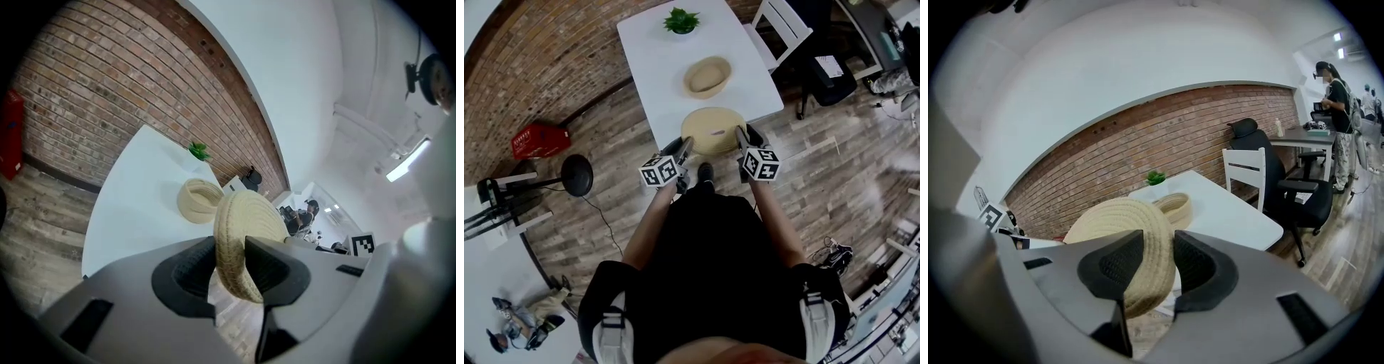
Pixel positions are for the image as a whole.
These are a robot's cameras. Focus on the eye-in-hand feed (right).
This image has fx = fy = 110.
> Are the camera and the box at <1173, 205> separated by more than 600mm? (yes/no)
No
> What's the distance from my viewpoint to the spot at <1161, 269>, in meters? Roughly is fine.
Roughly 0.09m from the viewpoint.
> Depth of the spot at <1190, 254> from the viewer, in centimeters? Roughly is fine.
The depth is 8cm.
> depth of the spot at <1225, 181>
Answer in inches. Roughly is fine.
Around 41in.
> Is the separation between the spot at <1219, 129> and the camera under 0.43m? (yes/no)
No
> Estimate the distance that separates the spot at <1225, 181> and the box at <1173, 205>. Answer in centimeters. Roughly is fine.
Around 88cm.
